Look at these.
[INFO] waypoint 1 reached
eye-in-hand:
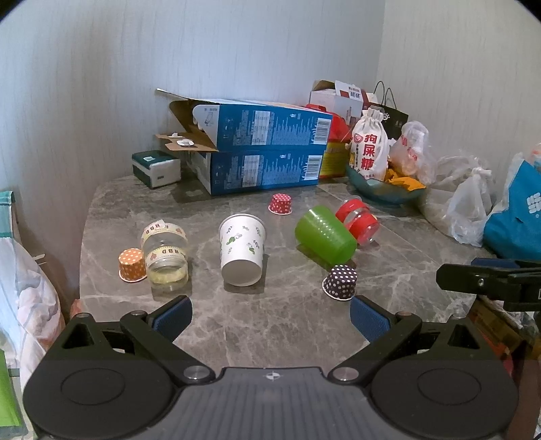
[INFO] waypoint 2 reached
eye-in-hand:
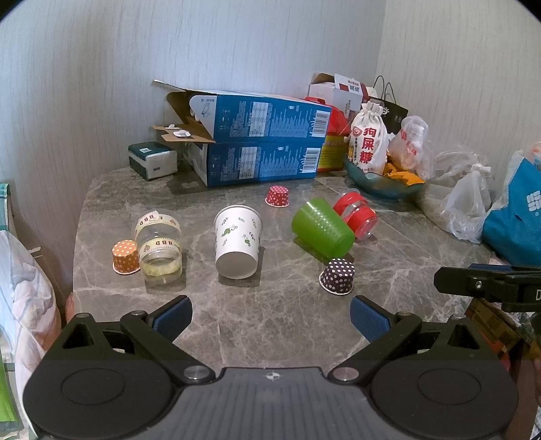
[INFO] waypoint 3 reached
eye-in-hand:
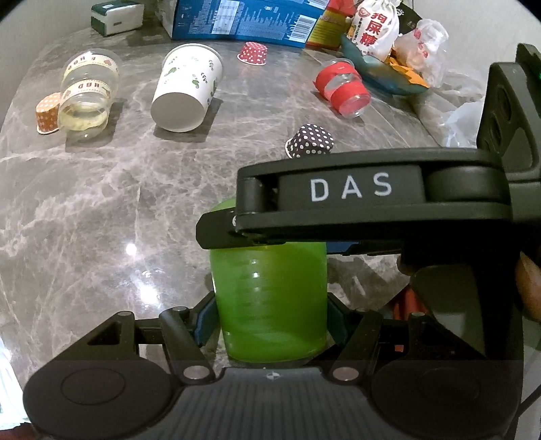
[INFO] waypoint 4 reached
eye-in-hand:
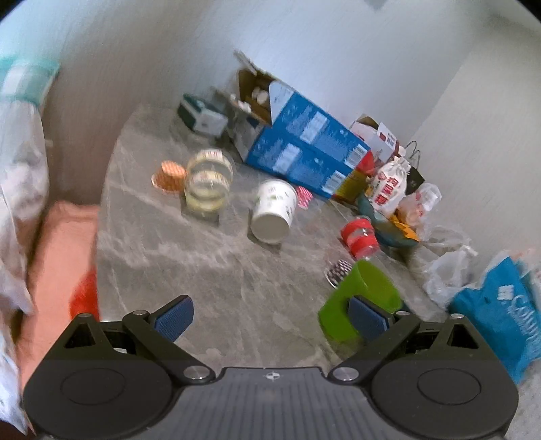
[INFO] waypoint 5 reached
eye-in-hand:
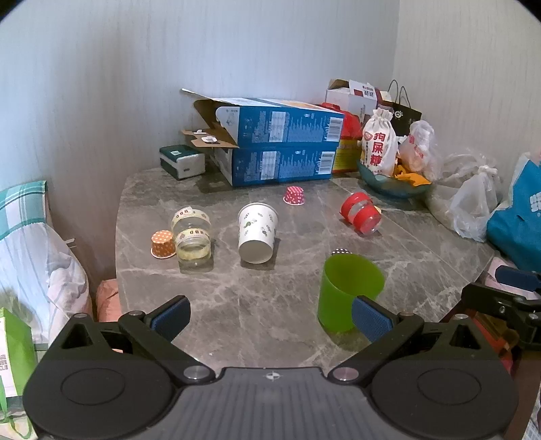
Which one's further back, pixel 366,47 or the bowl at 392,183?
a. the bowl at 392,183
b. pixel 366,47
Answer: b
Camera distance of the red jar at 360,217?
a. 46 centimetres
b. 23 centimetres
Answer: a
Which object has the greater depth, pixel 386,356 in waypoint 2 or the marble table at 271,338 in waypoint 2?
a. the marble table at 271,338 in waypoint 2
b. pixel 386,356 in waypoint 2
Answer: a
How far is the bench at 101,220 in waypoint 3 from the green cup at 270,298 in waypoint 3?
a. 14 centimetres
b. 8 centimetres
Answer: a
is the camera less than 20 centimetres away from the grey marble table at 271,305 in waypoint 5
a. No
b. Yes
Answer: a
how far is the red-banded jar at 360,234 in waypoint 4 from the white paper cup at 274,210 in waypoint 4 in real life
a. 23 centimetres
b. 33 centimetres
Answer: a
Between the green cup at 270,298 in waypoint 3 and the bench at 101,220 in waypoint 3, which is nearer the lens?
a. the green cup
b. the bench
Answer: a
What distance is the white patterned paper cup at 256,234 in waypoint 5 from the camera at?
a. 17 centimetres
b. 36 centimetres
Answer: b
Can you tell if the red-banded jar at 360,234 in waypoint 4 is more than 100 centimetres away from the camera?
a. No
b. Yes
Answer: a
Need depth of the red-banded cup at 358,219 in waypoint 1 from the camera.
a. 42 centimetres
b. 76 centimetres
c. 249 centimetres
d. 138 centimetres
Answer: a
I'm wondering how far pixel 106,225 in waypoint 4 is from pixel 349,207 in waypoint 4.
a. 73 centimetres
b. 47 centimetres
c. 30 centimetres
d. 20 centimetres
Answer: a
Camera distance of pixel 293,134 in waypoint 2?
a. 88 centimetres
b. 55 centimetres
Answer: b
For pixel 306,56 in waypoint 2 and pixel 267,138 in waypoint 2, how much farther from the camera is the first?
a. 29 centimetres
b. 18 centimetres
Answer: b
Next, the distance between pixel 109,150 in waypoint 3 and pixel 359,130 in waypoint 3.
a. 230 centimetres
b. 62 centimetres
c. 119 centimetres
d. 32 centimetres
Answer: d
